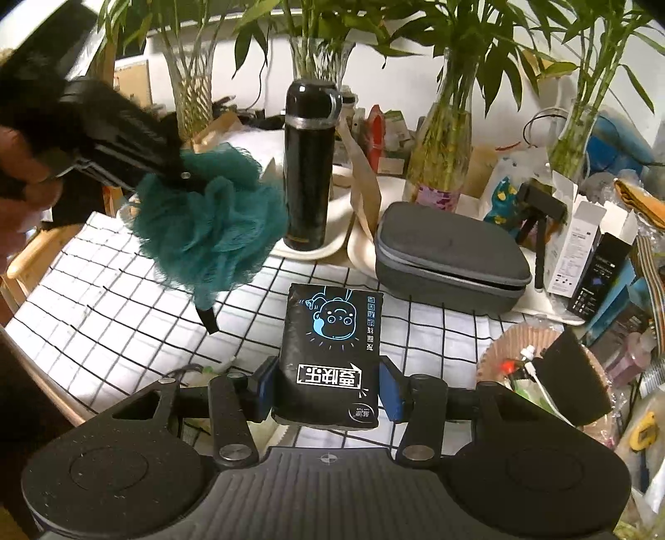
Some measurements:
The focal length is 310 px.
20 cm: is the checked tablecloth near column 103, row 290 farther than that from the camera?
Yes
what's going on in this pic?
Gripper jaws are around a black pack with a blue cartoon face on a grid-patterned cloth, with a second hand-held gripper holding a teal bath pouf at left and plants in glass vases behind.
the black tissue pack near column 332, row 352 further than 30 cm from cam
No
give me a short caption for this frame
A gripper holds a black packet over a cluttered table while another lifts a teal mesh pouf.
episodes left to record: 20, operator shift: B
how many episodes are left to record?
20 episodes
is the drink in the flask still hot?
can't tell from a photo
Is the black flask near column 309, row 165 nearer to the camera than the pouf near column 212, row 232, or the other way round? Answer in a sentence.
Of the black flask near column 309, row 165 and the pouf near column 212, row 232, the one nearer the lens is the pouf.
